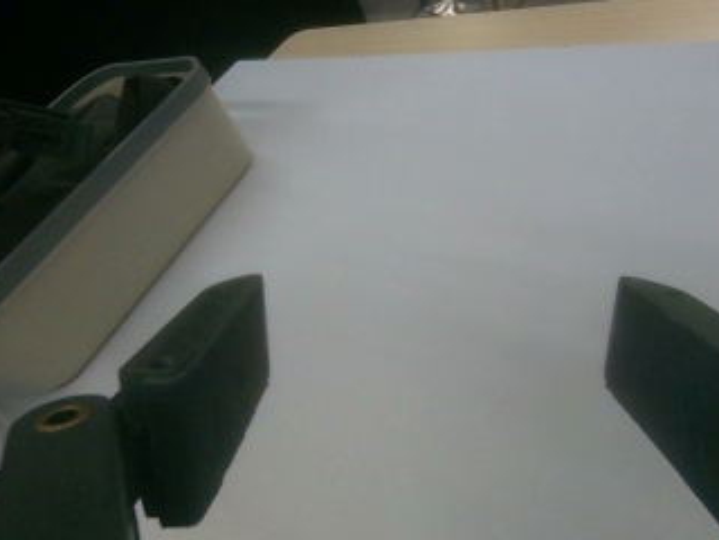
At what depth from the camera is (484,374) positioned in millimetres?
229

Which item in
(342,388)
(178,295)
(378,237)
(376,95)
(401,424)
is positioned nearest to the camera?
(401,424)

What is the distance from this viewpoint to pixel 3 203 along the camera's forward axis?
13.87 inches

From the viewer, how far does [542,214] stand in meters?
0.272

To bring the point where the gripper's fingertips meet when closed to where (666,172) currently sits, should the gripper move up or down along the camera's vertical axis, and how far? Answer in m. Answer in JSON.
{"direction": "up", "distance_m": 0.060}

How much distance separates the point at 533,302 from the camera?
0.241 metres

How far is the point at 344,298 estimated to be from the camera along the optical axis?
29.6 centimetres

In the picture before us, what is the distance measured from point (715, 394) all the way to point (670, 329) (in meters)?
0.012

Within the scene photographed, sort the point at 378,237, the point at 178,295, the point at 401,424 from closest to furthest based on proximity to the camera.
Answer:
1. the point at 401,424
2. the point at 378,237
3. the point at 178,295

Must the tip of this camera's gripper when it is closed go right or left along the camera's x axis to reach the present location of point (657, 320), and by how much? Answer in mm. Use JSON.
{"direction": "right", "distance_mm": 34}

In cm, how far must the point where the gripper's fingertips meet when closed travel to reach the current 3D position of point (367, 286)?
18.2

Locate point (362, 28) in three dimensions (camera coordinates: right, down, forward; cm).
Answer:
(0.5, -28.3, 57.2)

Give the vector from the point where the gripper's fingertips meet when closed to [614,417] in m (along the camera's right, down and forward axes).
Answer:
(0.088, 0.054, 0.082)

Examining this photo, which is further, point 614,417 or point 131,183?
point 131,183

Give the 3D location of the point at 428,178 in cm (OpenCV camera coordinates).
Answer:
(4.7, -6.2, 33.1)

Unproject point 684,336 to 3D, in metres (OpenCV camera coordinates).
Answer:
(0.051, 0.010, 0.073)

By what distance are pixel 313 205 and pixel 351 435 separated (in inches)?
7.18

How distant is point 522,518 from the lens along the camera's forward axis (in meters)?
0.186

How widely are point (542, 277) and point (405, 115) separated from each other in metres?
0.198

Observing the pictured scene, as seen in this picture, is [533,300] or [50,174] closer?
[533,300]

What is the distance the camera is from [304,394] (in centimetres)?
26.5

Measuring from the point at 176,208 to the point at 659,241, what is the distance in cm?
32.7

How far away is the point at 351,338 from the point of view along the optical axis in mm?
275

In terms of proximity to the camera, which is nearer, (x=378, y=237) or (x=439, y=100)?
(x=378, y=237)

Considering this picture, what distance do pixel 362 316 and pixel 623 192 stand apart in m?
0.160

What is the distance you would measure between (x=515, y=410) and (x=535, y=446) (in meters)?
0.018

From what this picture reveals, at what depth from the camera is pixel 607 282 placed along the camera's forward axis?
9.07 inches
